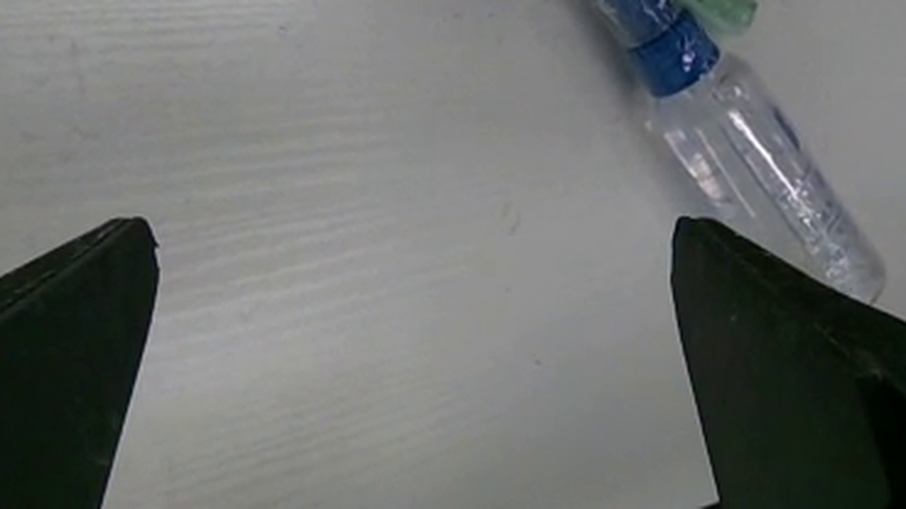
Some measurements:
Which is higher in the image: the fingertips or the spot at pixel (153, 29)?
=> the spot at pixel (153, 29)
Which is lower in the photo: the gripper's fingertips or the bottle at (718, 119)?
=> the gripper's fingertips
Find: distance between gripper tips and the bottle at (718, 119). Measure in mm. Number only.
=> 147
